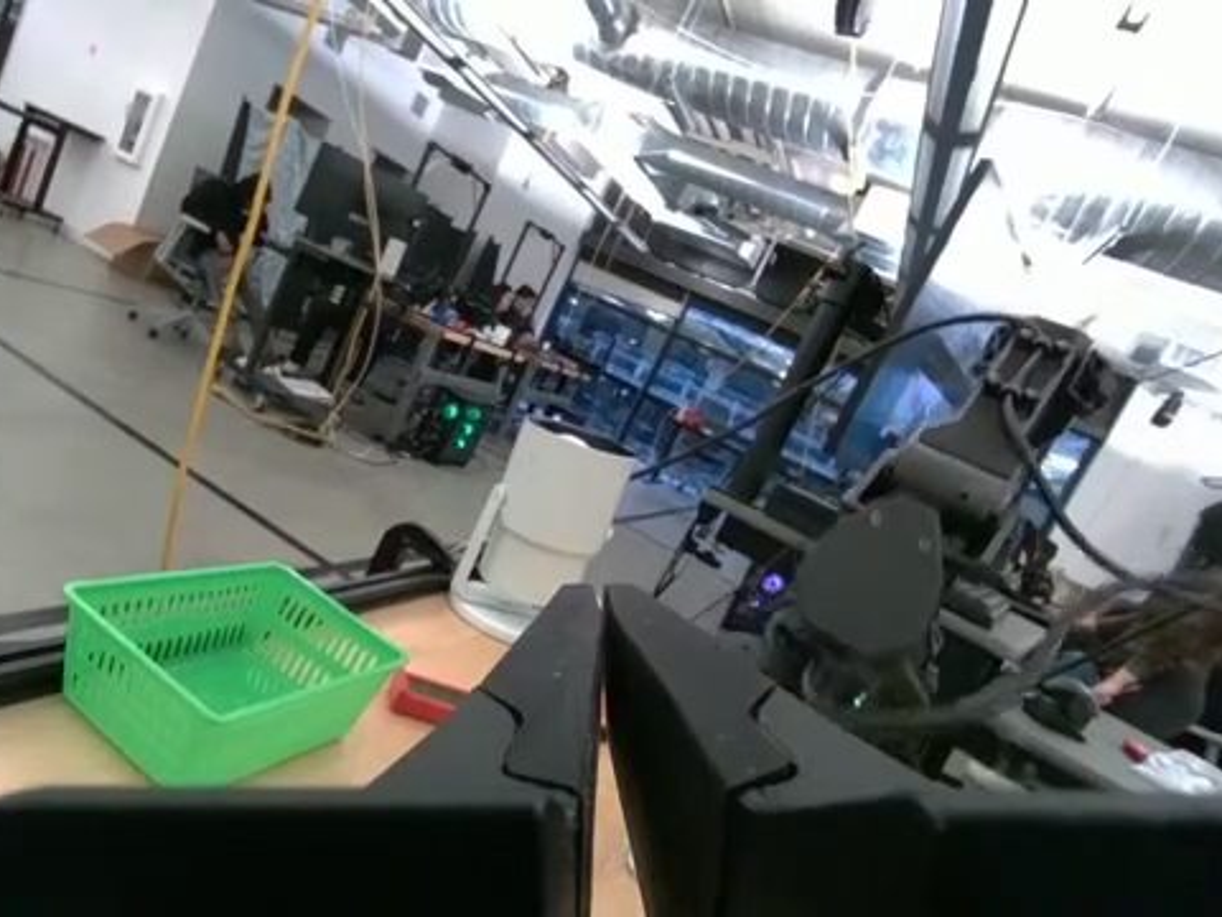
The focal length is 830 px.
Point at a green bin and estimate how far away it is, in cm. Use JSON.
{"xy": [225, 671], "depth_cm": 47.0}
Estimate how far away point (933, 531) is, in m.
0.376
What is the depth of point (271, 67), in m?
5.101
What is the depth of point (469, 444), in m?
4.517
